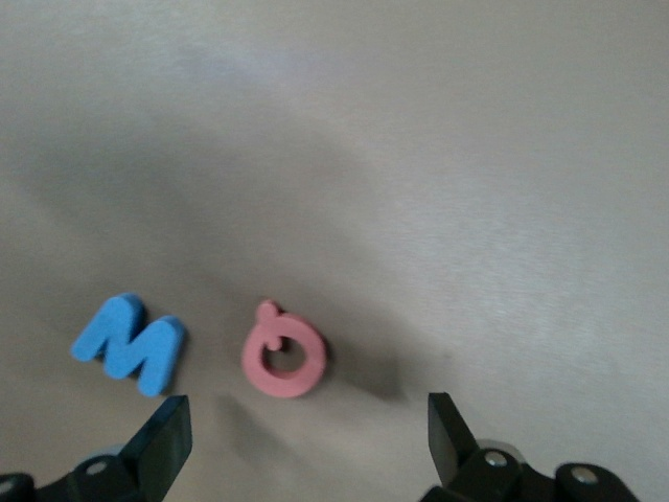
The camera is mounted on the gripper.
Could you estimate how far the surface at (x=121, y=157) is from the camera (centimeters)? Roughly is fine. Reply in plain English.
It's roughly 16 cm from the lens.
Distance from the surface at (x=625, y=309) to the surface at (x=121, y=157) (centimeters)? Roughly is fine. Reply in plain English.
Close to 21 cm.
Give an estimate of the distance between the surface at (x=323, y=191) and the surface at (x=341, y=484). Measure in centimeters. Roughly is fine. Reply in plain English.
Estimated: 12 cm.
